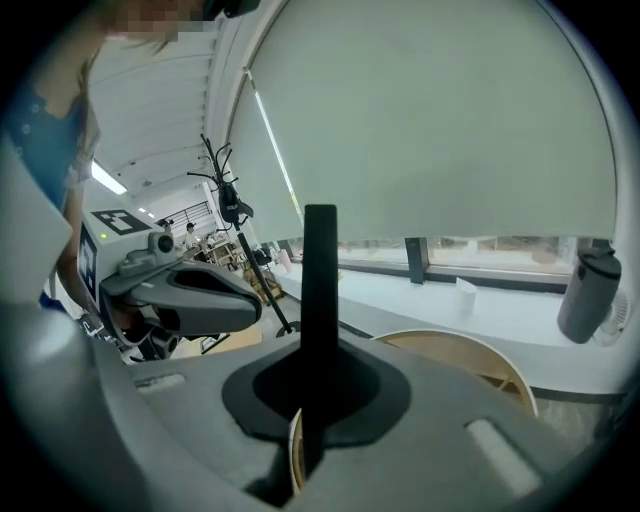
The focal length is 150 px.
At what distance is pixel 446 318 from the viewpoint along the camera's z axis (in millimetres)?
510

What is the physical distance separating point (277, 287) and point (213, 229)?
313.84 inches

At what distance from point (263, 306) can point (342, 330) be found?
1.332 meters

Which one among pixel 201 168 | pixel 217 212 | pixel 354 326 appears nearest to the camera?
pixel 354 326

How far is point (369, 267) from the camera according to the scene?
109.8cm

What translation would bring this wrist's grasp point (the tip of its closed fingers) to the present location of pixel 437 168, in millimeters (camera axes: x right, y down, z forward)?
(466, -400, 350)

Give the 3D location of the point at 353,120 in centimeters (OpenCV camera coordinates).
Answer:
(16.2, -68.1, 59.4)

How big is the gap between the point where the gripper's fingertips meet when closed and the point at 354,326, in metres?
1.057

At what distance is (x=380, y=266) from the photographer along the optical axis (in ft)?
3.387

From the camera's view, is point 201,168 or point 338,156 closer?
point 338,156

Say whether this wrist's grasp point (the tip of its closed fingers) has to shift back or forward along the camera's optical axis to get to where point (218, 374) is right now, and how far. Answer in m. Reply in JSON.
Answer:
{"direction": "back", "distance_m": 0.060}

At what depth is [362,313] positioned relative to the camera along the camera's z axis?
0.878 m

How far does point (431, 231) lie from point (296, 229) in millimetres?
1163

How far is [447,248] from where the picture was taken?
0.731m

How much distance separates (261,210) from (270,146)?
0.936 metres

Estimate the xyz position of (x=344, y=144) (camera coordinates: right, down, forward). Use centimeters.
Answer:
(12.7, -60.6, 70.0)

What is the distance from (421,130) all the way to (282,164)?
3.588ft

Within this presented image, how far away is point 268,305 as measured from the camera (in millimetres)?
2010

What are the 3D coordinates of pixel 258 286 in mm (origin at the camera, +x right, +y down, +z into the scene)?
(-1059, 510, 2418)

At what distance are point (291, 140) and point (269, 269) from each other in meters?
1.627

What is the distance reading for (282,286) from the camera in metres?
1.997

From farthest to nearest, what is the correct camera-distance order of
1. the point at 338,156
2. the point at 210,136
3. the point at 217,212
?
1. the point at 217,212
2. the point at 210,136
3. the point at 338,156

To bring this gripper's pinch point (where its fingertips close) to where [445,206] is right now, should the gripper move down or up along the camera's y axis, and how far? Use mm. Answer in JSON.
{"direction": "up", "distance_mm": 258}

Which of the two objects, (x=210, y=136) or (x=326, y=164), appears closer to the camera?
(x=326, y=164)

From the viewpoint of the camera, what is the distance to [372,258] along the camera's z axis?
47.15 inches

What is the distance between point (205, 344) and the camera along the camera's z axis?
733 millimetres

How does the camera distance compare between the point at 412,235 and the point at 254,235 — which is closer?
the point at 412,235
